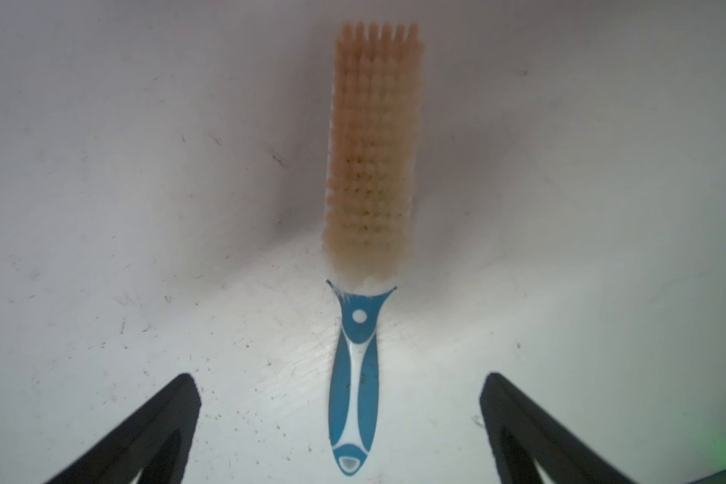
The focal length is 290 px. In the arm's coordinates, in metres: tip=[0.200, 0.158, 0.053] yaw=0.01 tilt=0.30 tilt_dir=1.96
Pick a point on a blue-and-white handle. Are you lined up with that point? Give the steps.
Blue-and-white handle: pixel (355, 374)
Going straight down, the gripper lands at: (349, 330)
Offset right in the image ≈ 0.003 m
Offset up in the image ≈ -0.022 m
Image right, in the arm's axes = (cos(yaw), sin(yaw)) = (cos(0.01), sin(0.01)) = (1.000, 0.010)
Image up, in the arm's axes = (-sin(yaw), cos(yaw)) = (-0.010, 1.000)
Move = offset right × image right + offset up × image up = 0.003 × (1.000, 0.010) + (-0.022) × (-0.010, 1.000) = (0.003, -0.022) m
Target = tip + move = (0.200, 0.158) + (0.003, -0.022) = (0.203, 0.136) m
Distance to move = √(0.003² + (-0.022)²) = 0.022 m
Lined up (within 0.02 m)? 0.022 ≥ 0.02, so no
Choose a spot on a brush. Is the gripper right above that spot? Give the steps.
Brush: pixel (378, 57)
Going straight down, the gripper lands at: (349, 330)
Offset right in the image ≈ 0.009 m
Offset up in the image ≈ 0.099 m
Image right, in the arm's axes = (cos(yaw), sin(yaw)) = (cos(0.01), sin(0.01)) = (1.000, 0.010)
Image up, in the arm's axes = (-sin(yaw), cos(yaw)) = (-0.010, 1.000)
Move = offset right × image right + offset up × image up = 0.009 × (1.000, 0.010) + 0.099 × (-0.010, 1.000) = (0.008, 0.099) m
Target = tip + move = (0.200, 0.158) + (0.008, 0.099) = (0.208, 0.257) m
Distance to move = √(0.008² + 0.099²) = 0.099 m
Lined up (within 0.02 m)? 0.099 ≥ 0.02, so no
